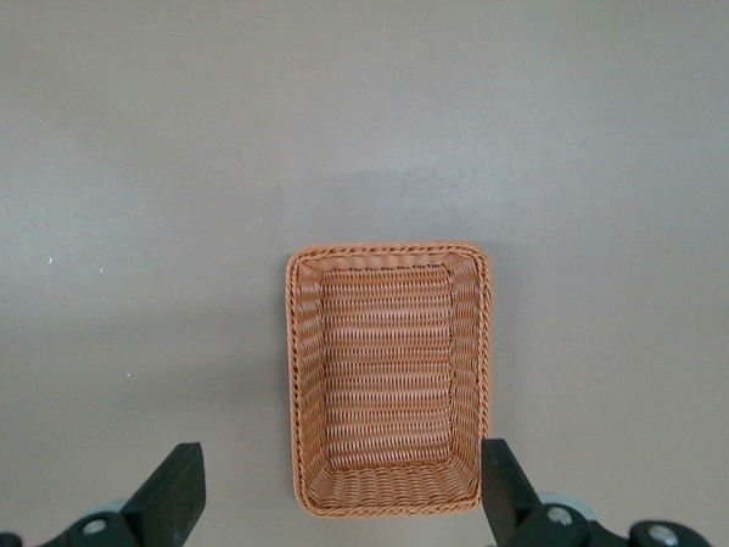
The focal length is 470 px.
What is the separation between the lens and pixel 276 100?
599 mm

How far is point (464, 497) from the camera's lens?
1.915ft

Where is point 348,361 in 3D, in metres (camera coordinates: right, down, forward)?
(-0.021, 0.116, 0.623)

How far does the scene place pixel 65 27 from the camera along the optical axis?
596 mm

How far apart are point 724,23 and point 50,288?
3.046 feet

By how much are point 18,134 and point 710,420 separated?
0.989 m

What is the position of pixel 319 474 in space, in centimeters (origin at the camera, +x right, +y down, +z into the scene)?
(-5.9, 26.4, 61.5)

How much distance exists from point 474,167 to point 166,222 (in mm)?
404

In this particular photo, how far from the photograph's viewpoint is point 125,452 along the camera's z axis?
2.110 ft

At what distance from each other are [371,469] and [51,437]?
0.438m

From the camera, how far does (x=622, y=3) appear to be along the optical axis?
57.9 cm

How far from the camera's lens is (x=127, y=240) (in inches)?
24.34

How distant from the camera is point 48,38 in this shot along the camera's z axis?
597 mm

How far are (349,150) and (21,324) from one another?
494 mm

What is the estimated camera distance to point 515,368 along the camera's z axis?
2.044 feet

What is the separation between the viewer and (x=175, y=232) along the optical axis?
61.6 centimetres

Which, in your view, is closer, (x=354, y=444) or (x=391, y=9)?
(x=391, y=9)

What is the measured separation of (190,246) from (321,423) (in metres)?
0.288

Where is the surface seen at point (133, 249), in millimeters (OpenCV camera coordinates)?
(-302, -32, 619)

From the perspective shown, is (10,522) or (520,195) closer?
(520,195)
